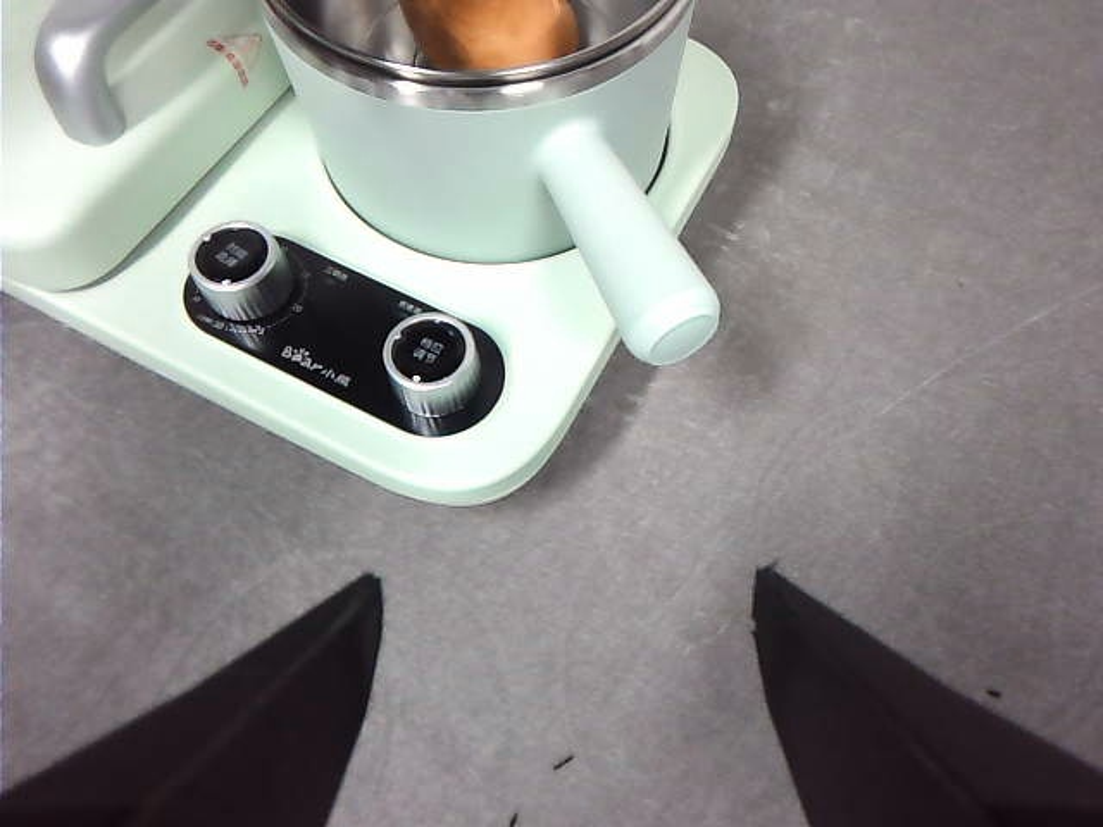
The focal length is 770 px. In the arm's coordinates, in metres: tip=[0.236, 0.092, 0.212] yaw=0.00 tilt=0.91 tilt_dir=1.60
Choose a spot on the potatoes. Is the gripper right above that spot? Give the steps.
Potatoes: pixel (492, 26)
Spot straight below the gripper: (583, 759)
Gap right in the image ≈ -0.029 m
Gap up in the image ≈ 0.217 m
Image right, in the arm's axes = (cos(yaw), sin(yaw)) = (cos(0.00), sin(0.00)) = (1.000, 0.000)
Image up, in the arm's axes = (-sin(yaw), cos(yaw)) = (0.000, 1.000)
Move = gap right × image right + gap up × image up = -0.029 × (1.000, 0.000) + 0.217 × (0.000, 1.000) = (-0.029, 0.217) m
New position = tip + move = (0.236, 0.092) + (-0.029, 0.217) = (0.207, 0.309) m
Distance to move = √((-0.029)² + 0.217²) = 0.219 m
Lined up (within 0.02 m)? 0.219 ≥ 0.02, so no
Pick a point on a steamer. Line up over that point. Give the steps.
Steamer: pixel (467, 121)
Spot straight below the gripper: (583, 759)
Gap right in the image ≈ -0.035 m
Gap up in the image ≈ 0.170 m
Image right, in the arm's axes = (cos(yaw), sin(yaw)) = (cos(0.00), sin(0.00)) = (1.000, 0.000)
Image up, in the arm's axes = (-sin(yaw), cos(yaw)) = (0.000, 1.000)
Move = gap right × image right + gap up × image up = -0.035 × (1.000, 0.000) + 0.170 × (0.000, 1.000) = (-0.035, 0.170) m
New position = tip + move = (0.236, 0.092) + (-0.035, 0.170) = (0.201, 0.262) m
Distance to move = √((-0.035)² + 0.170²) = 0.174 m
Lined up before moving (within 0.02 m)? 0.174 ≥ 0.02, so no
